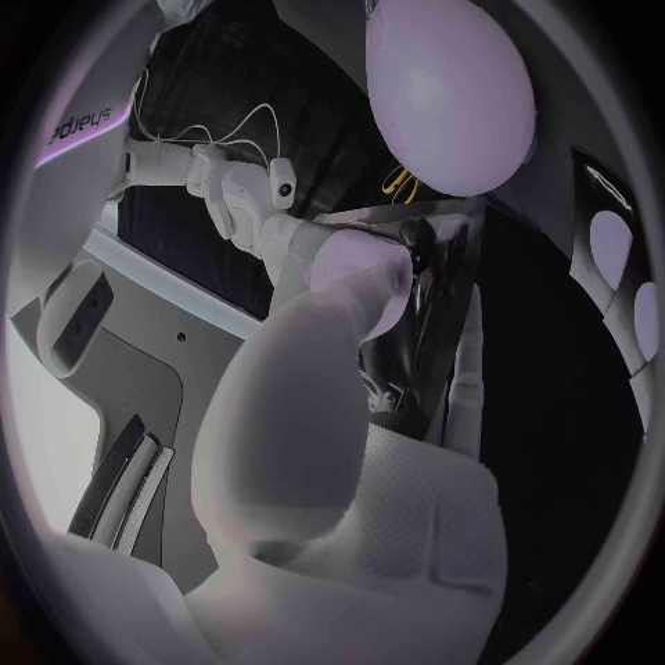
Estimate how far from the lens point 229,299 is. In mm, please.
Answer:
1433 millimetres.
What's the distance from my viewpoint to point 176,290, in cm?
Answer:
114.4 centimetres.
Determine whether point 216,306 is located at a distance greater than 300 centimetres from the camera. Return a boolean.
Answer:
False
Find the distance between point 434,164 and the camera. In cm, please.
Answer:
12.6 centimetres.
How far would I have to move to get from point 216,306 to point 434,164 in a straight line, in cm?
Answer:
161.6 centimetres.
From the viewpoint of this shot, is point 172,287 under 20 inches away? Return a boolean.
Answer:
False
